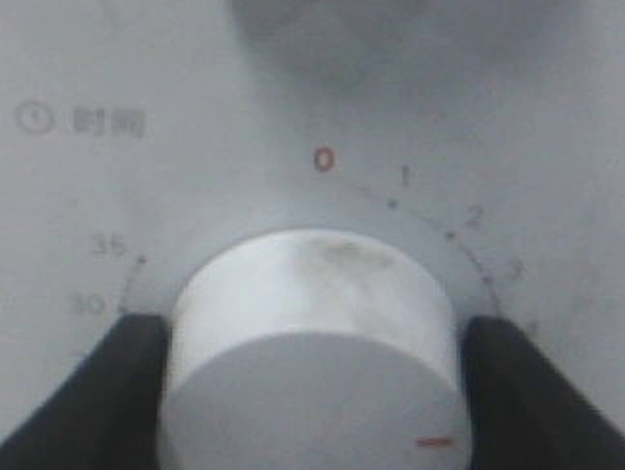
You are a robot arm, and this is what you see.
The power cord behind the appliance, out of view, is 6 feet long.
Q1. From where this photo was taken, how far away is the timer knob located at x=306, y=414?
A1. 4.2 inches

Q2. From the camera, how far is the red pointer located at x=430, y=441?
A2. 4.3 inches

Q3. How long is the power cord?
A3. The power cord is 6 feet long.

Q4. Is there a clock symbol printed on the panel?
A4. Yes, a small clock symbol is printed on the panel.

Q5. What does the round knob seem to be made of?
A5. Plastic, by the look of it

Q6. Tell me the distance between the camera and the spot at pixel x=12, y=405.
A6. 5.2 inches

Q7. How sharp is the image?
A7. Blurry and low in detail

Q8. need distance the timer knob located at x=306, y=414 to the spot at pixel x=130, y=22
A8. 1.8 inches

